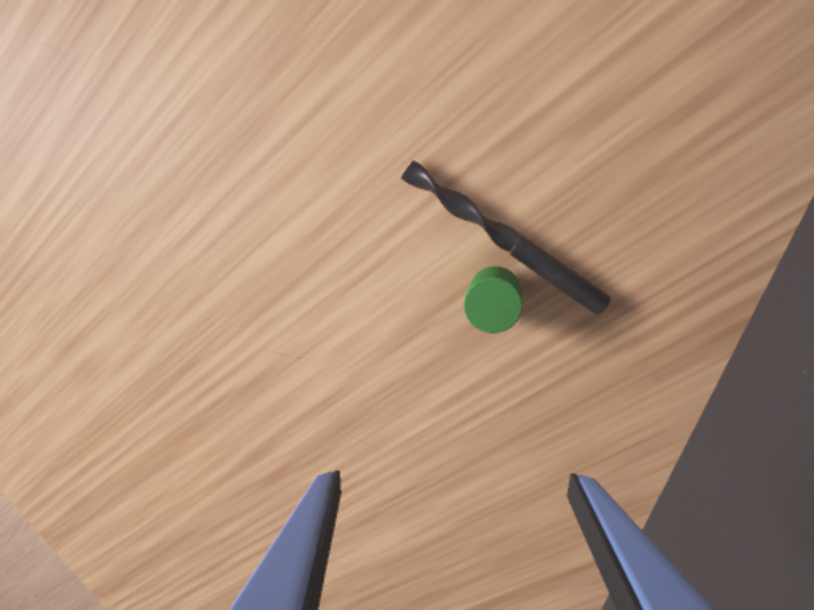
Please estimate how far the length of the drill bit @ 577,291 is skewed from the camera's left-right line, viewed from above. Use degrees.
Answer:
33 degrees.
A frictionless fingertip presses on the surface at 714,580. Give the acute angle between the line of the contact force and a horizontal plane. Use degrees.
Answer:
0 degrees.
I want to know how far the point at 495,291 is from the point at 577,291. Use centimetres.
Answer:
4.2 centimetres.
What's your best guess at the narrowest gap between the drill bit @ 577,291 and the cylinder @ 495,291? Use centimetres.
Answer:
0.7 centimetres.
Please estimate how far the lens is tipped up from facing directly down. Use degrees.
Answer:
20 degrees.
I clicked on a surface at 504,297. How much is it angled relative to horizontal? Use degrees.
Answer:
0 degrees.
